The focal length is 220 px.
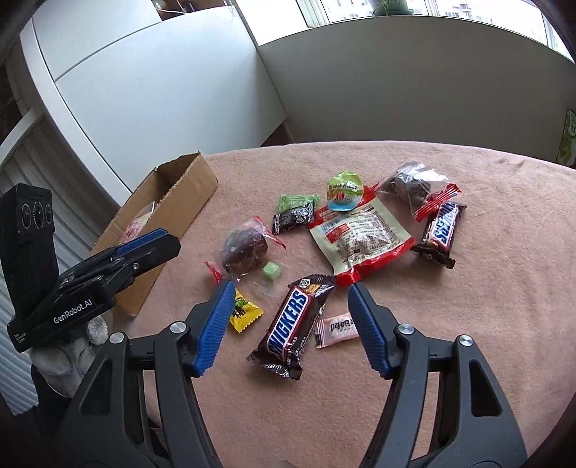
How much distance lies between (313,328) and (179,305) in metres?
0.156

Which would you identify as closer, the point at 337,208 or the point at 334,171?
the point at 337,208

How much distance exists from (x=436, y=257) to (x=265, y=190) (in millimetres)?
222

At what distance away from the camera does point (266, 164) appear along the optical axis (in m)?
0.335

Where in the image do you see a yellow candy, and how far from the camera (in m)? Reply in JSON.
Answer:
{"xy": [245, 313], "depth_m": 0.180}

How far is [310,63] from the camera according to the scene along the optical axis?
1.912 feet

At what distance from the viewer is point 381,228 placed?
0.610 feet

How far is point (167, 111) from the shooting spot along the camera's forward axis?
0.417 m

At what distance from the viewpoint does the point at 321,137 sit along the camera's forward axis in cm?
81.9

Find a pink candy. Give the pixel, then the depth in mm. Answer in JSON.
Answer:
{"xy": [338, 329], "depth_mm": 149}

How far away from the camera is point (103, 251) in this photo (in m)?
0.159

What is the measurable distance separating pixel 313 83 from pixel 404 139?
1.219 feet

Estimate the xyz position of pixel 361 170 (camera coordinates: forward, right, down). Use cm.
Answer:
(25.2, 8.8, -6.8)

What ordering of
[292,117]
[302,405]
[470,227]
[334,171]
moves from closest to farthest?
[302,405] → [470,227] → [334,171] → [292,117]

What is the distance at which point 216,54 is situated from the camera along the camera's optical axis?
47.8 centimetres

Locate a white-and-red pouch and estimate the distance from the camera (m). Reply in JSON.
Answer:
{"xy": [360, 241], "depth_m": 0.176}

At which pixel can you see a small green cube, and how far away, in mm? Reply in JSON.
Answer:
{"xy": [271, 271], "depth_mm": 195}

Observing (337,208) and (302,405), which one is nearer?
(302,405)

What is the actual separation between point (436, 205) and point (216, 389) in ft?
0.796

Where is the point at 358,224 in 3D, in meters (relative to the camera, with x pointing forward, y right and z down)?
(0.191, 0.062, -0.002)

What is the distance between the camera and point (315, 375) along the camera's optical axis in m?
0.132
